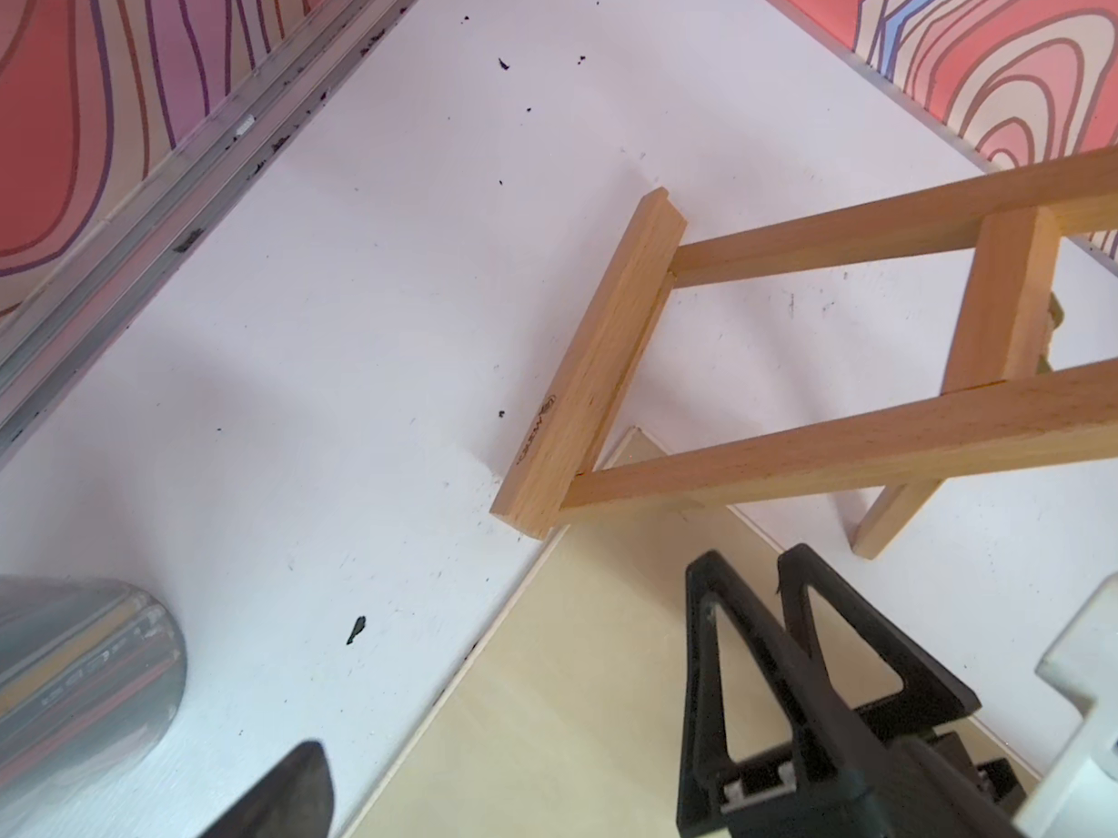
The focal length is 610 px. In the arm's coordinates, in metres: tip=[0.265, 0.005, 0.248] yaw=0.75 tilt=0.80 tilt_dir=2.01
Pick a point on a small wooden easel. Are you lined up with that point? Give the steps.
Small wooden easel: at (1006, 420)
Where the gripper would land if lowered vertically: (469, 669)
Gap right in the picture: about 0.123 m
Gap up in the picture: about 0.072 m
Picture right, in the arm's axes = (cos(yaw), sin(yaw)) = (cos(0.75), sin(0.75)) = (0.732, 0.682)
Picture up, in the arm's axes = (-sin(yaw), cos(yaw)) = (-0.682, 0.732)
Move = gap right * picture right + gap up * picture up = 0.123 * (0.732, 0.682) + 0.072 * (-0.682, 0.732) = (0.041, 0.137) m
Goal = tip + move = (0.265, 0.005) + (0.041, 0.137) = (0.306, 0.142) m
Length of the move = sqrt(0.041^2 + 0.137^2) = 0.143 m
Lined up (within 0.02 m)? 0.143 >= 0.02, so no
